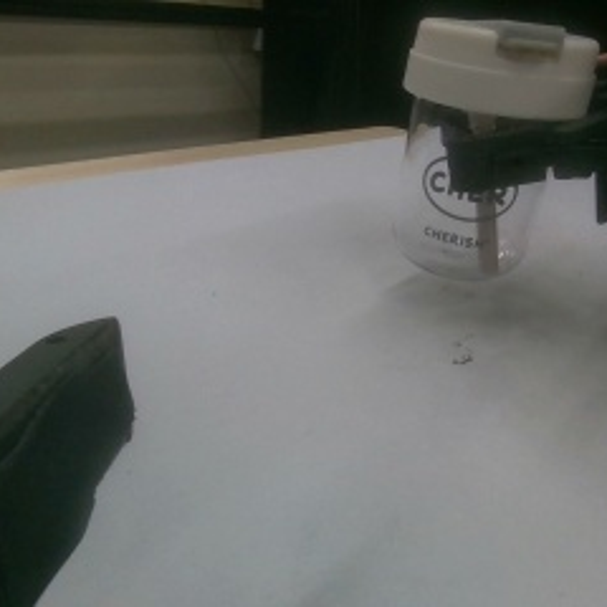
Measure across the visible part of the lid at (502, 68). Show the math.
True span ~ 7.6 cm
Opposite edges: (410, 58), (593, 78)
Span in the image = sqrt((593 - 410)**2 + (78 - 58)**2) = 184 px
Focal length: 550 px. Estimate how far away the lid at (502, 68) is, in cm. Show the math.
Depth = focal length * true span / span in the image = 550 * 7.6 / 184 = 22.7 cm
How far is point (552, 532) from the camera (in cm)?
18.7
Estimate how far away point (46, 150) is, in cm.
150.7
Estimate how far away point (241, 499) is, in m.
0.184
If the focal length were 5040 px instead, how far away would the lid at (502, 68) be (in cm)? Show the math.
Depth = focal length * true span / span in the image = 5040 * 7.6 / 184 = 208.2 cm
